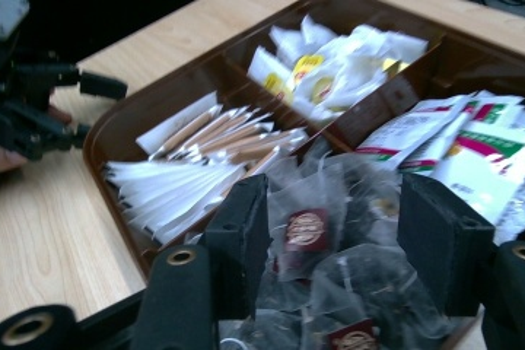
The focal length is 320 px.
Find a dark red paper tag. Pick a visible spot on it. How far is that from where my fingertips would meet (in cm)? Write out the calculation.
Where the fingertips would meet: pixel (332, 193), depth ≈ 11.2 cm
Dark red paper tag: pixel (306, 229), depth ≈ 15.5 cm
Forward = object depth - fingertip depth = 15.5 - 11.2 = 4.3 cm
Right of the fingertips ≈ -0.9 cm
Down from the fingertips ≈ 2.0 cm
Distance = sqrt(forward^2 + right^2 + down^2) = sqrt(4.3^2 + (-0.9)^2 + 2.0^2) = 4.8 cm
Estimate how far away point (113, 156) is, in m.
0.231
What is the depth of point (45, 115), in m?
0.247
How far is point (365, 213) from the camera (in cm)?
16.2
